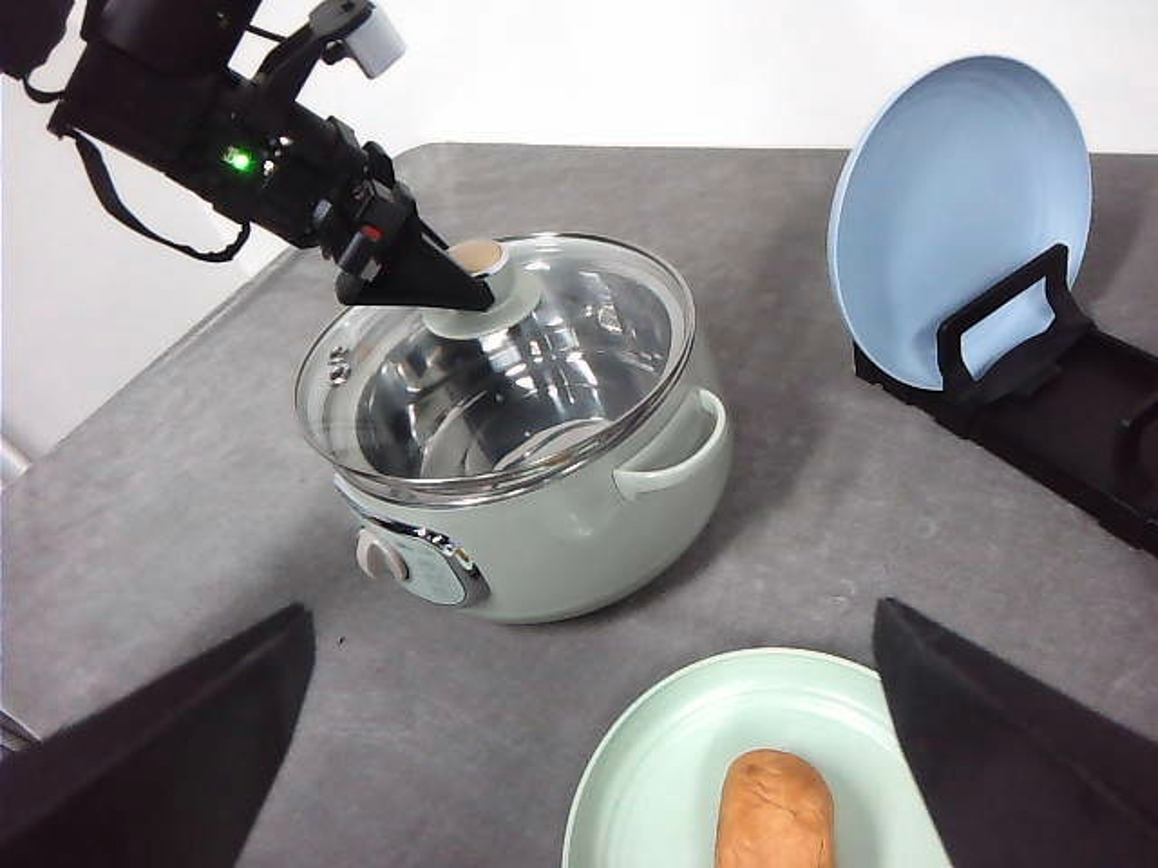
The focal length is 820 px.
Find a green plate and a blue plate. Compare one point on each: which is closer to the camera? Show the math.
Green plate: at (645, 805), depth ≈ 41.6 cm
Blue plate: at (967, 179), depth ≈ 51.8 cm
Compare the depths: 41.6 < 51.8
Closer: green plate
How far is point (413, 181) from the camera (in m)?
1.030
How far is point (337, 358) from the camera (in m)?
0.533
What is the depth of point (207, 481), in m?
0.722
